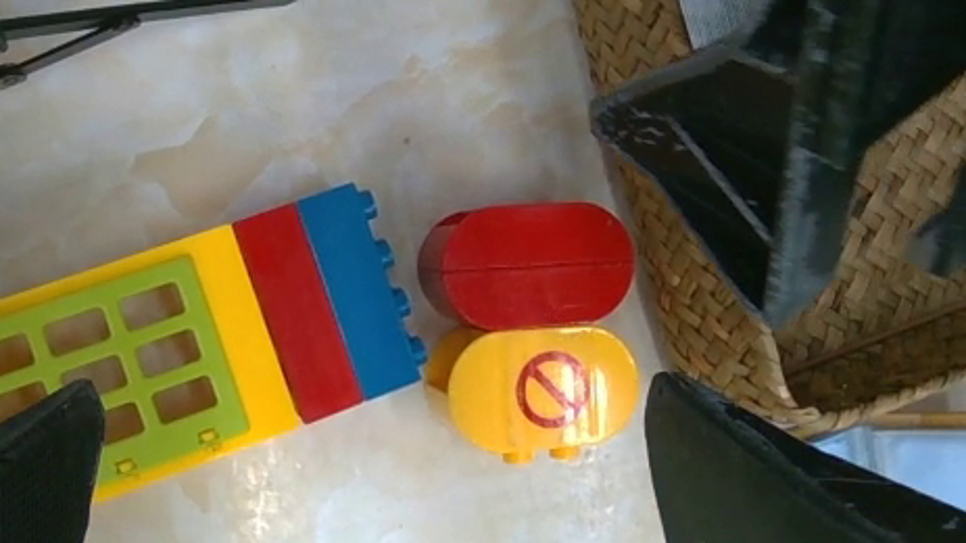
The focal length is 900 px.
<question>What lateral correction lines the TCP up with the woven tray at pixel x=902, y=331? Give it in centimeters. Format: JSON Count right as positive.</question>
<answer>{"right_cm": 19.8}</answer>
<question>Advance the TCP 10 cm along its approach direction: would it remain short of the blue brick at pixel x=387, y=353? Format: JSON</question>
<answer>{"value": false}</answer>
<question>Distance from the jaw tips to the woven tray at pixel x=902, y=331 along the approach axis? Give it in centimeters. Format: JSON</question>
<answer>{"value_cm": 12.3}</answer>
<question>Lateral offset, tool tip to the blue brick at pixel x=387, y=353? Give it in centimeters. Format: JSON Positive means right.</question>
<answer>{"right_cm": 0.2}</answer>
